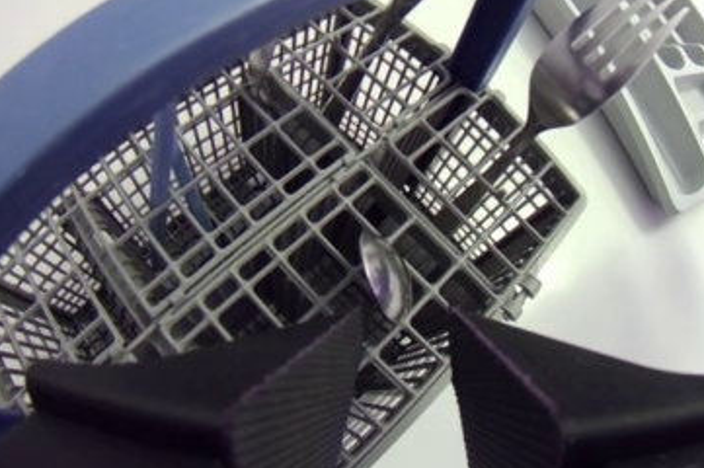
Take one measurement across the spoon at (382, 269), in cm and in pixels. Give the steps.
Actual size: about 2.8 cm
Edges: (364, 232), (403, 311)
Apparent size = sqrt((403 - 364)^2 + (311 - 232)^2) = 88 px
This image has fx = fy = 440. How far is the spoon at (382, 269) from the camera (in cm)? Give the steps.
Distance = focal length * actual size / apparent size = 440 * 2.8 / 88 = 14.0 cm
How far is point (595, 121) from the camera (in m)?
0.371
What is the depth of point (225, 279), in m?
0.127
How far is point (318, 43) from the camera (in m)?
0.169
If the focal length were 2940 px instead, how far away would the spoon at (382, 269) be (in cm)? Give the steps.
Distance = focal length * actual size / apparent size = 2940 * 2.8 / 88 = 93.5 cm
